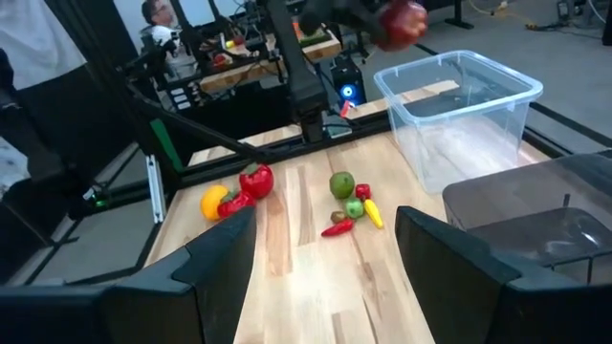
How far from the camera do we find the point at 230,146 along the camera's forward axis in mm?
709

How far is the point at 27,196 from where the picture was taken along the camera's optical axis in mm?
2425

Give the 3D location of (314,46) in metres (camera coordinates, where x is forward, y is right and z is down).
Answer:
(1.693, 0.054, -0.672)

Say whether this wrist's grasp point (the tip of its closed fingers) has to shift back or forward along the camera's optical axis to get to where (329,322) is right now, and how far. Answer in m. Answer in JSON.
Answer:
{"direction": "forward", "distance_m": 0.270}

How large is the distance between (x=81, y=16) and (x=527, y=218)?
79.8 centimetres

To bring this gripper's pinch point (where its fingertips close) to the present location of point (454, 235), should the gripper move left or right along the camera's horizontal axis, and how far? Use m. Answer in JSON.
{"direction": "right", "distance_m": 0.029}

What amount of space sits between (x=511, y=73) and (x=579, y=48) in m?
3.236

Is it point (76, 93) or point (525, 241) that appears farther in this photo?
point (76, 93)

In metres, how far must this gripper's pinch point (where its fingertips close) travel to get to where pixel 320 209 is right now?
0.453

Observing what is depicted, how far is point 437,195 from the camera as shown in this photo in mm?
507

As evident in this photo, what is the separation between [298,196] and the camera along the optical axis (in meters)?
0.608

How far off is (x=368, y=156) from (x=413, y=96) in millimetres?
285

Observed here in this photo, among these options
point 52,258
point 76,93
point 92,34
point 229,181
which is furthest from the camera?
point 76,93

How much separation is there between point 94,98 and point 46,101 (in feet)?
1.749

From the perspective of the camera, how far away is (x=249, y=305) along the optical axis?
430 millimetres

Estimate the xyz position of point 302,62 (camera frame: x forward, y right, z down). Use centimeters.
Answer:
(64.0, -0.3, -22.1)

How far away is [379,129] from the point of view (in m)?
0.719

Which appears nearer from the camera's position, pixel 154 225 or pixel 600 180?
pixel 600 180

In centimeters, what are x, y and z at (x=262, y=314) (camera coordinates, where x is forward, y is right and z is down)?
(41.2, -5.6, 19.3)

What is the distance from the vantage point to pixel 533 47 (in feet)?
9.850

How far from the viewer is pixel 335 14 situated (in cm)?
37.7

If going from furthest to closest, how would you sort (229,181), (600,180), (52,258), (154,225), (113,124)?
1. (113,124)
2. (52,258)
3. (229,181)
4. (154,225)
5. (600,180)

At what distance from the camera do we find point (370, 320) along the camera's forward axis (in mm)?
367

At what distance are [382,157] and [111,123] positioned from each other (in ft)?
12.524

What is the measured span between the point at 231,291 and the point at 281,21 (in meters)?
0.633

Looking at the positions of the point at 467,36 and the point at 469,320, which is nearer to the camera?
the point at 469,320

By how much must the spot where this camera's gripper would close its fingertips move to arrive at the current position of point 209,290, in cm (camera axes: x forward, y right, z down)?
(-4.6, -3.0, 0.6)
